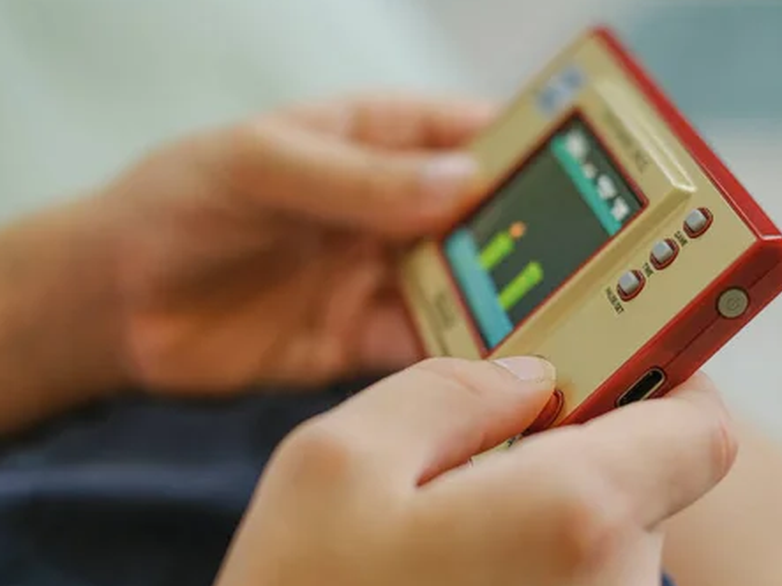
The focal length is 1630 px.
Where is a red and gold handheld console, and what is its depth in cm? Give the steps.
Pixel: (599, 240)
Edges: (493, 357), (694, 131)
Span in the image = √((694 - 493)² + (357 - 131)²) = 302 px
True span ≈ 5.6 cm
Depth = focal length · true span / span in the image = 1630 · 5.6 / 302 = 30.2 cm
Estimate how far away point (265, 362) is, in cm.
40.5
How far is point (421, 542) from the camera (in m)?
0.25
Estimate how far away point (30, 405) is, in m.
0.40
